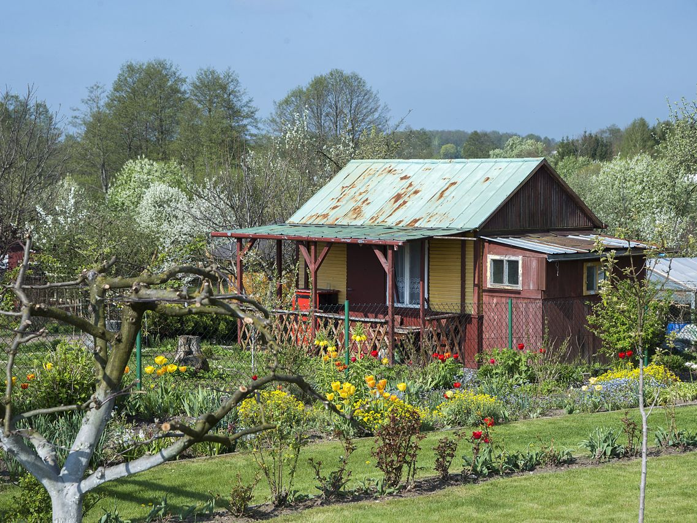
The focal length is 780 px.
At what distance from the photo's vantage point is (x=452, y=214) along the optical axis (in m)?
16.7

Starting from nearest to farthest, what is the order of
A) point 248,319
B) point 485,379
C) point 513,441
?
point 248,319 → point 513,441 → point 485,379

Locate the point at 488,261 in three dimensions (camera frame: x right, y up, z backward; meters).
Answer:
(2.87, 0.00, -15.96)

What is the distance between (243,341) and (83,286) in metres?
12.3

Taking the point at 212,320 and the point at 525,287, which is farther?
the point at 212,320

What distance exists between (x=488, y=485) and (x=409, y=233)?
29.4 ft

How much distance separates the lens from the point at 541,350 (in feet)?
43.9

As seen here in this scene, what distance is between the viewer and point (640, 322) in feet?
21.0

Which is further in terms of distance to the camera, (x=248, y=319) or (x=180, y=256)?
(x=180, y=256)

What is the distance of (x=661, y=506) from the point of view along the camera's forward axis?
6737mm

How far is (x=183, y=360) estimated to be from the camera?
13434 mm

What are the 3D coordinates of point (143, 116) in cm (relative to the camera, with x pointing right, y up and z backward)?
(-1388, 985, -5275)

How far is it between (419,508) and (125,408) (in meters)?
4.65

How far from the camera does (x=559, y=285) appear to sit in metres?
15.5

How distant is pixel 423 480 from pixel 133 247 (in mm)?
16751

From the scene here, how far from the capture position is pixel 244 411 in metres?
8.51

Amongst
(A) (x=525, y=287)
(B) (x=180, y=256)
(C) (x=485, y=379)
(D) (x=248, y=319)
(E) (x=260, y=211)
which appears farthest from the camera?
(E) (x=260, y=211)

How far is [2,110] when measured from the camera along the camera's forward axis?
22.3 metres

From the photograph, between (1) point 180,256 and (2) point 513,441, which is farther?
(1) point 180,256

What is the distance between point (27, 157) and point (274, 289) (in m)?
9.18

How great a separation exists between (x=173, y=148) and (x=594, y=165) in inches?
1427

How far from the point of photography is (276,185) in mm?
23439

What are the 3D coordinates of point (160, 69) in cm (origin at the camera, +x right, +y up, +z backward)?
(-1292, 1317, -5341)
